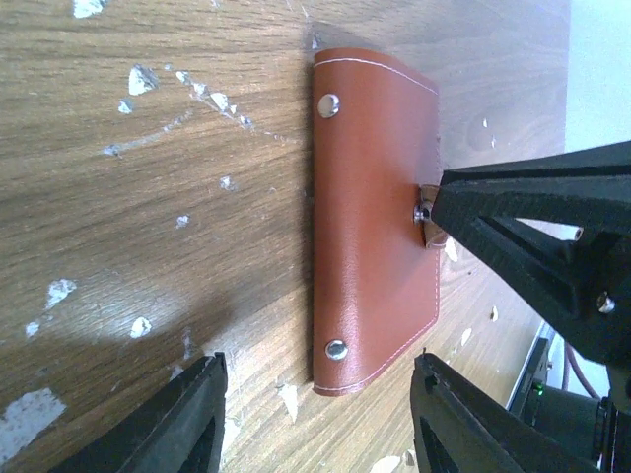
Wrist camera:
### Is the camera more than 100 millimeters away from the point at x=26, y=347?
no

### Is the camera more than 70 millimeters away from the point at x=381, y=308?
yes

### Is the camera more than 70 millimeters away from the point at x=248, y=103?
yes

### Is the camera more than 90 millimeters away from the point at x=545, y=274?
yes

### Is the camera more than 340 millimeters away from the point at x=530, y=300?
no

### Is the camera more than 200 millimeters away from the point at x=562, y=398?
yes

